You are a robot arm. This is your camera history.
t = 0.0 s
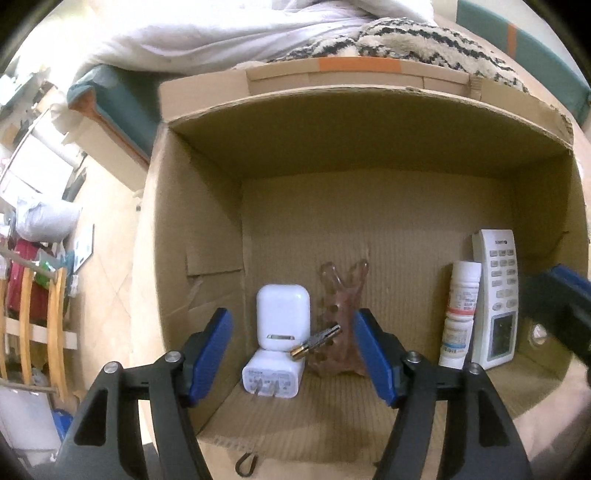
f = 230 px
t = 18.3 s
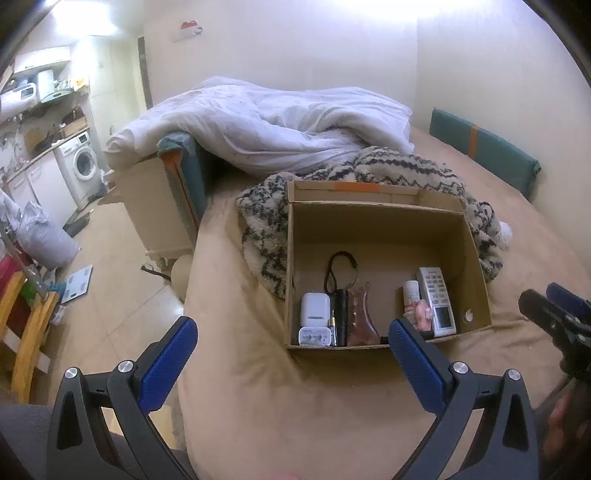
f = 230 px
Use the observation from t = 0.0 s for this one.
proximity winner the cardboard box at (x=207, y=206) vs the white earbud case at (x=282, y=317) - The cardboard box.
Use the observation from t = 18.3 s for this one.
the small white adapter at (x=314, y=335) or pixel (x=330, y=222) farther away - Pixel (x=330, y=222).
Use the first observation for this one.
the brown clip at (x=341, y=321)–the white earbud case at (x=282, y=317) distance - 0.05 metres.
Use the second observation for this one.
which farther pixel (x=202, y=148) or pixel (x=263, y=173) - Pixel (x=263, y=173).
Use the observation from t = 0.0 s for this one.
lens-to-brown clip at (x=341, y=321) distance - 0.17 metres.
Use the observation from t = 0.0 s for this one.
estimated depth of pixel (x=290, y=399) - 0.14 metres.
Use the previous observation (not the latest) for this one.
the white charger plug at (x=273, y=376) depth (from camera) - 0.14 metres.
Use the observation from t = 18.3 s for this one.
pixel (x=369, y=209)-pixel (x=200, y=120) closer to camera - Pixel (x=369, y=209).
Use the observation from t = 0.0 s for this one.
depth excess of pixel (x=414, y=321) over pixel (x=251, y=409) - 0.03 metres.
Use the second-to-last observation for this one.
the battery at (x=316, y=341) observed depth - 0.17 metres.
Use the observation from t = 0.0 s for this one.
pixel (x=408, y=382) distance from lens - 0.06 metres.
